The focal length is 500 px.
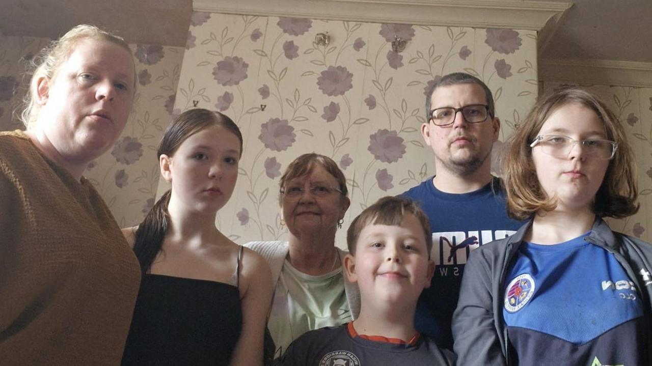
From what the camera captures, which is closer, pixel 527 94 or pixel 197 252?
pixel 197 252

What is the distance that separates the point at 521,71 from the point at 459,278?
1487 mm

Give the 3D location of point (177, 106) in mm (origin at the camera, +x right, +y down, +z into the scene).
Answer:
(-715, -367, 2416)

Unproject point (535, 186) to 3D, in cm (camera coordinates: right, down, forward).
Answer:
(46, 1, 110)

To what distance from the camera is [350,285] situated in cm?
125

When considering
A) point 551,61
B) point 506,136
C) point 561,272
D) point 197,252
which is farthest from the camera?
point 551,61

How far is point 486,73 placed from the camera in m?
2.39

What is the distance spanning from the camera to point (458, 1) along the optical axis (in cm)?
241

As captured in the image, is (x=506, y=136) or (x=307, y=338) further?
(x=506, y=136)

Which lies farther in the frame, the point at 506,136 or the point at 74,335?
the point at 506,136

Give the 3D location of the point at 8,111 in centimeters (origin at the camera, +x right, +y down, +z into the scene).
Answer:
(-180, -41, 287)

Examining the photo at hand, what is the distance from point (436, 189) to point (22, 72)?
2602 millimetres

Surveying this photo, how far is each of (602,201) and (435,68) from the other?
1.44 meters

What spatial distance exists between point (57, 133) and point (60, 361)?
0.40 meters

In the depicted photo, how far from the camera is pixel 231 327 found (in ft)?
3.68

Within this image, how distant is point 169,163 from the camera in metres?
1.23

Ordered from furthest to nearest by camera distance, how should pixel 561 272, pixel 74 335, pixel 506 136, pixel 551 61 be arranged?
1. pixel 551 61
2. pixel 506 136
3. pixel 561 272
4. pixel 74 335

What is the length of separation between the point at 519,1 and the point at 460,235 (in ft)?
5.13

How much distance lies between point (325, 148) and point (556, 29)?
1.31m

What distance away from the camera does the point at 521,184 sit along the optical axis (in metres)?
1.11

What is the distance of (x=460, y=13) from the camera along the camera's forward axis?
2451 mm

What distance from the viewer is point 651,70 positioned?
2.74m

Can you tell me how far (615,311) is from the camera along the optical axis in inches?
34.5
